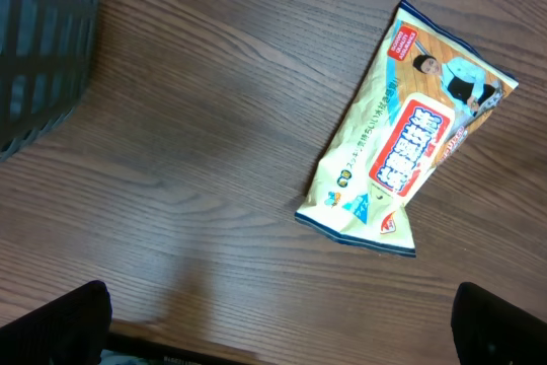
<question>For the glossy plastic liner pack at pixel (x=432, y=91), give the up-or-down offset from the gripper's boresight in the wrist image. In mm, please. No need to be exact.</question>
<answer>About 15 mm up.</answer>
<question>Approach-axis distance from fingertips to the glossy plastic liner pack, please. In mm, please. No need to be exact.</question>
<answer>Still 238 mm.</answer>
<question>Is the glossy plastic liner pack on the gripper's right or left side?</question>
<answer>The answer is right.</answer>
